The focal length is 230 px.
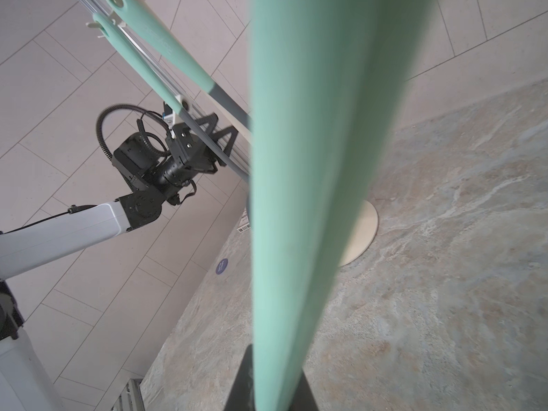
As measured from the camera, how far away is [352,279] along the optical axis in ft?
1.162

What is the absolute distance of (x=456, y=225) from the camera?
0.299 meters

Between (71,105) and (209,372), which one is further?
(71,105)

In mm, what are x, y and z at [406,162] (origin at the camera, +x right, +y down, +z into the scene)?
(233, -69, 426)

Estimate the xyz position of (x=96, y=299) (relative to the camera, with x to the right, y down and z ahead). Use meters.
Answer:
(-0.493, 0.243, 0.628)

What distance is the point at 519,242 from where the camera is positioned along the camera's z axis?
0.812ft

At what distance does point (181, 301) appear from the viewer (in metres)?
0.759

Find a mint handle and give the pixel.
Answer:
[292, 177]

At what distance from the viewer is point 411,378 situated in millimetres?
236

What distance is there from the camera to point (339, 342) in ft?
1.016

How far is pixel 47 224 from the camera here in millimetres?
361

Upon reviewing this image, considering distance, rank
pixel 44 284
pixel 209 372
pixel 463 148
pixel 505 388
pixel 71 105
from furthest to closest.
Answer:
pixel 71 105, pixel 44 284, pixel 209 372, pixel 463 148, pixel 505 388

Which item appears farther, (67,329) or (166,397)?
(67,329)

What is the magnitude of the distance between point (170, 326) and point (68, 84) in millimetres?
708

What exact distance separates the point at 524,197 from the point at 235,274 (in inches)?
21.12

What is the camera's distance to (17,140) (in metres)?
0.565

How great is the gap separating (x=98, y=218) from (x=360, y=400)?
46.8cm

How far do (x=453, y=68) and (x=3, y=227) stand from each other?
3.178 ft
